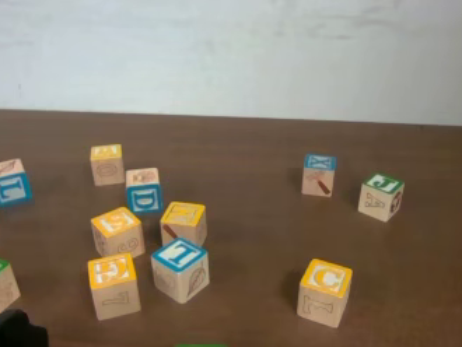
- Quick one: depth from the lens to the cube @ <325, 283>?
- The depth is 30.7 cm.
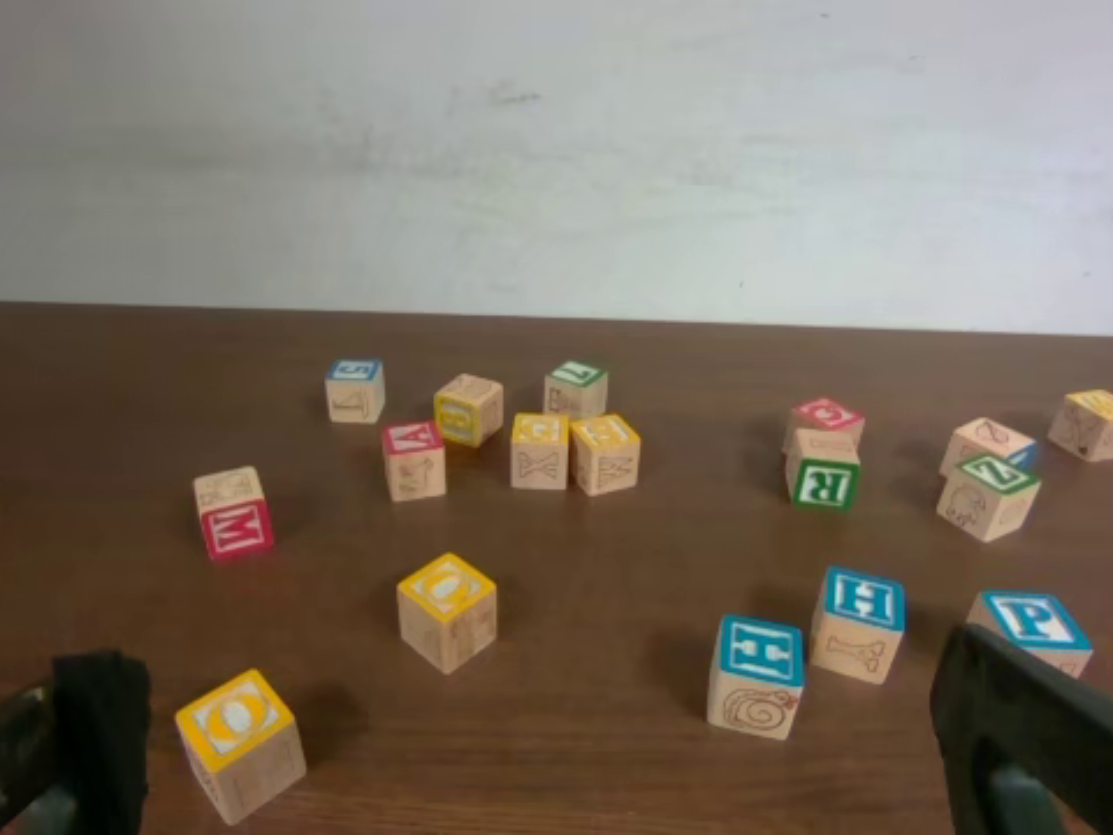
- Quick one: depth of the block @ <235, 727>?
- The depth is 24.9 cm.
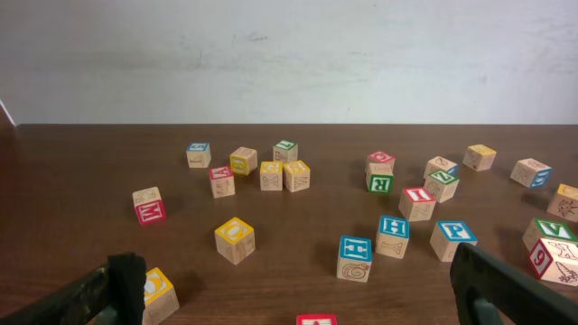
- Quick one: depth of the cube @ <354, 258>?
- The depth is 27.4 cm.
